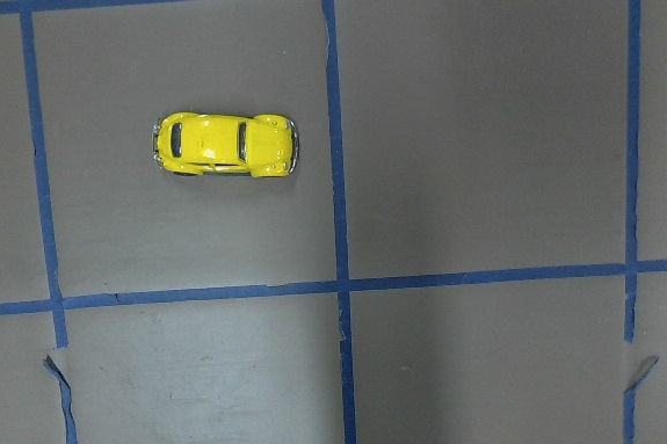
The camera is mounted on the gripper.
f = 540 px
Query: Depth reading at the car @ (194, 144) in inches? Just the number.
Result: 16.3
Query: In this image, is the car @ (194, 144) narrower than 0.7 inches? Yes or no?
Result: No.
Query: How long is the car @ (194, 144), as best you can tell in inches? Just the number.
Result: 4.5
